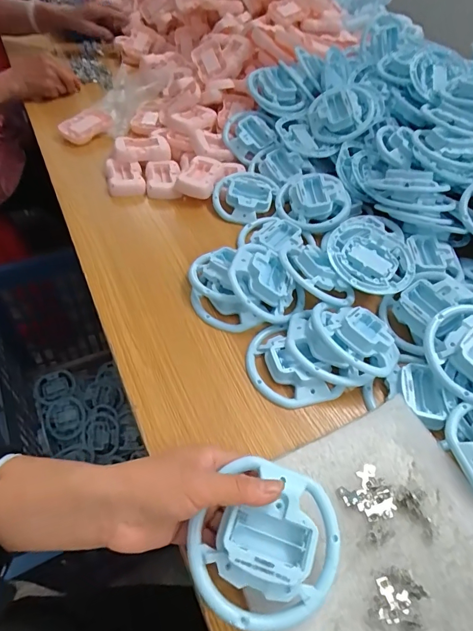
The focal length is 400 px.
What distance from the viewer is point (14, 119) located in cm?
81.8

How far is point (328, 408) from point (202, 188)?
35.5cm

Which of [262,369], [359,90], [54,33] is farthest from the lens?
[54,33]

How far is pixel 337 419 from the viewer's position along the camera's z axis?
0.389 m

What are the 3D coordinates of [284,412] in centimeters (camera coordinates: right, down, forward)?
(4.6, 9.2, 38.3)

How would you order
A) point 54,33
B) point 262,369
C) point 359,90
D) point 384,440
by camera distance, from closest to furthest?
point 384,440 → point 262,369 → point 359,90 → point 54,33

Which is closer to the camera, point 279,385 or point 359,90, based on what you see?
point 279,385

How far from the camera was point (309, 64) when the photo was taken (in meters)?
0.664

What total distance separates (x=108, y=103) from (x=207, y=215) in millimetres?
376

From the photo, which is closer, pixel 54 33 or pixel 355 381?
pixel 355 381

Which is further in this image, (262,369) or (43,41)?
(43,41)

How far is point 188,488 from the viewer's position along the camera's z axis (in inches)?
10.06

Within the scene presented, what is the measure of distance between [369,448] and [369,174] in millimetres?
416

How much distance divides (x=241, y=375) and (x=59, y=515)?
0.200 meters

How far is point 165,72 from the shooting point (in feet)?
2.558

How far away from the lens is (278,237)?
531 millimetres

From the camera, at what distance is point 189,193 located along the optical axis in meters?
0.581

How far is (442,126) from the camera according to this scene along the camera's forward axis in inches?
22.42

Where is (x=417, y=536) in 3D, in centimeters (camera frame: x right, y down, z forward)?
(14.1, 17.3, 31.4)

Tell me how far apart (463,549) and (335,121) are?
22.08 inches

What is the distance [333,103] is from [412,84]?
0.414 feet

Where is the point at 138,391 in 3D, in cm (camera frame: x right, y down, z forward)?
(-9.4, 7.3, 38.5)

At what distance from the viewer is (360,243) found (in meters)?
0.485
